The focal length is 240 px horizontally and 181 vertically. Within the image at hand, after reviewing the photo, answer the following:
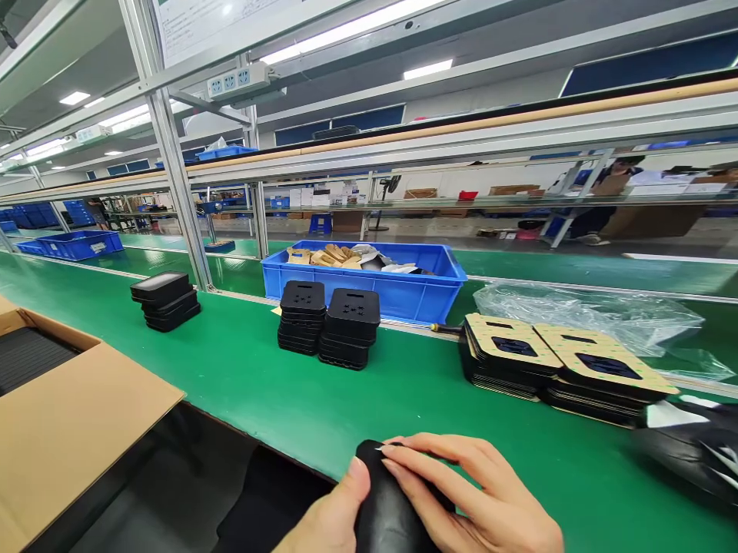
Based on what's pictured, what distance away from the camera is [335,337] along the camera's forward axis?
47.9 cm

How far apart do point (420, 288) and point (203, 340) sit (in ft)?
1.73

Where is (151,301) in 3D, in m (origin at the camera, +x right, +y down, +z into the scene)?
(-0.482, 0.083, 0.426)

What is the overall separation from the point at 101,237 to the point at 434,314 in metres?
1.88

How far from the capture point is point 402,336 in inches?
25.50

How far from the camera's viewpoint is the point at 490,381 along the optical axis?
0.54 meters

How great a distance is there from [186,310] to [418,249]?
2.585 ft

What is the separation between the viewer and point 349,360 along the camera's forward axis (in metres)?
0.50

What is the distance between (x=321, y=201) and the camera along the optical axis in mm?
3922

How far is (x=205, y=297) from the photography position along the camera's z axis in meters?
0.67

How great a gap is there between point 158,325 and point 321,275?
1.527 feet

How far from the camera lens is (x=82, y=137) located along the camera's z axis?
1.917 ft

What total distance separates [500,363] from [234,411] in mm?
433

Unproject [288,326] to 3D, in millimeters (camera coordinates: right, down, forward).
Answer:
(-148, 138, 485)

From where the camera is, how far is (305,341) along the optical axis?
505mm

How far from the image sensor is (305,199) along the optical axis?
4126 millimetres

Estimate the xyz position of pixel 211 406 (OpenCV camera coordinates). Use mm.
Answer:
(-241, 297, 341)

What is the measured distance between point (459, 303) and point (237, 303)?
74.0cm
